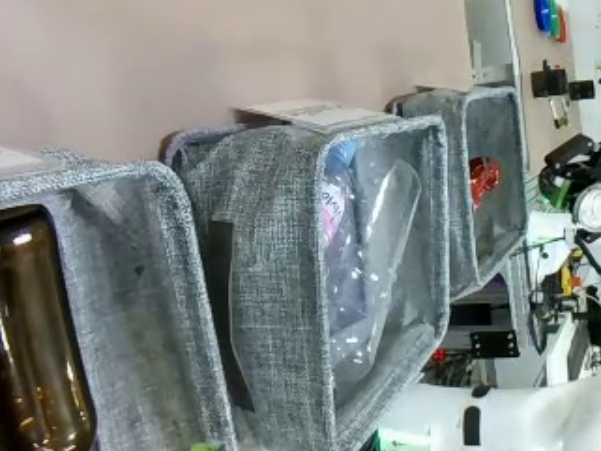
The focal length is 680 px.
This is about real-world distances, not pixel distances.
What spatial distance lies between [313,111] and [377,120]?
2.27 inches

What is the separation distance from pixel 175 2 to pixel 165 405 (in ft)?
0.883

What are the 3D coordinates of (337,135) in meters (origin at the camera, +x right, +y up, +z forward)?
(0.022, 0.054, 0.406)

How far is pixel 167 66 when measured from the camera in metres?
0.450

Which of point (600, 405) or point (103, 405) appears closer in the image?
point (103, 405)

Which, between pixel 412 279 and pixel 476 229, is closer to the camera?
pixel 412 279

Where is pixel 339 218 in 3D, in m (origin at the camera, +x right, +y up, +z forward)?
(0.036, 0.007, 0.623)

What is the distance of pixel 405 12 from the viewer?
0.817 meters

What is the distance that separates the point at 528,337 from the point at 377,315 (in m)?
1.480

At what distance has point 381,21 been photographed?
750mm

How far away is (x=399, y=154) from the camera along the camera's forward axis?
65.1 centimetres

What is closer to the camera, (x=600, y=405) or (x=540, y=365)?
(x=600, y=405)

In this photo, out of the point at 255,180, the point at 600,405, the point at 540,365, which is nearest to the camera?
the point at 255,180

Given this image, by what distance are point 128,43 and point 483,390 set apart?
74.9 centimetres

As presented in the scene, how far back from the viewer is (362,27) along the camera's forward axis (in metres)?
0.713

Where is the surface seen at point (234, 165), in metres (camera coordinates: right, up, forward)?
(-0.041, 0.037, 0.419)

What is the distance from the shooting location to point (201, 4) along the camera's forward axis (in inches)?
18.99

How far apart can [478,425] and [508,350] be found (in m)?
1.209

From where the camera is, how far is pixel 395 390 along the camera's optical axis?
21.75 inches

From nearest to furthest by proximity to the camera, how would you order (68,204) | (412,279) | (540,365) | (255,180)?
(68,204) → (255,180) → (412,279) → (540,365)

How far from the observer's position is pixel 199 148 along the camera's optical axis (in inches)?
17.70

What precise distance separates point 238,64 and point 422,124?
163 millimetres

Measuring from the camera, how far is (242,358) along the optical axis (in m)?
0.425
